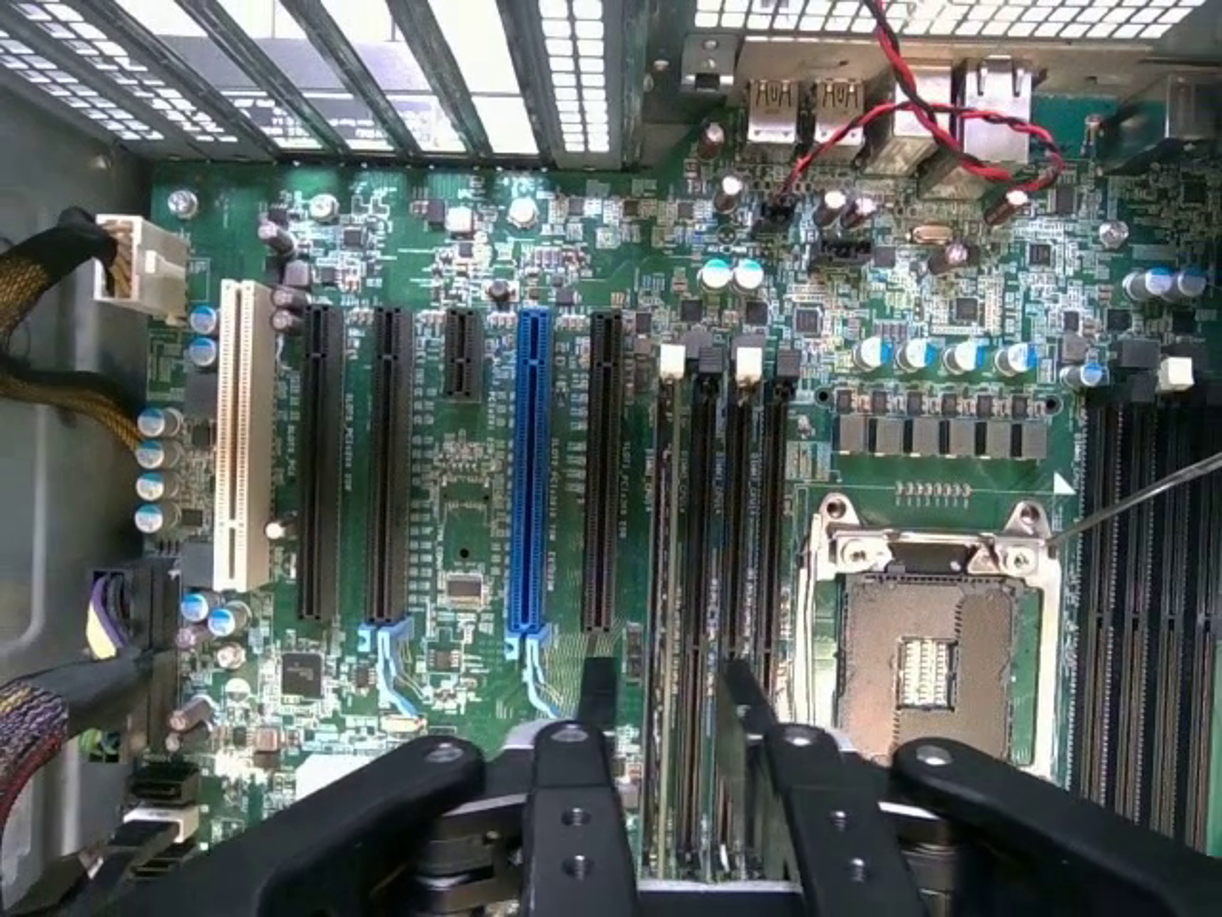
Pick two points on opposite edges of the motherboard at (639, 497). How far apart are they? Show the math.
Physical size ~ 27.4 cm
Edges: (138, 520), (1090, 478)
Size in the image = sqrt((1090 - 138)**2 + (520 - 478)**2) = 953 px
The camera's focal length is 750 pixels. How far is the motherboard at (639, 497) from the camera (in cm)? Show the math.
Distance from the camera = focal length * physical size / size in the image = 750 * 27.4 / 953 = 21.6 cm
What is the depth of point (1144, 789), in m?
0.216
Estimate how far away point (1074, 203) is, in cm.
21.6
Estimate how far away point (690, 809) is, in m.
0.217
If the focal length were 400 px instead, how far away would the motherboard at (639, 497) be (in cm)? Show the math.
Distance from the camera = focal length * physical size / size in the image = 400 * 27.4 / 953 = 11.5 cm
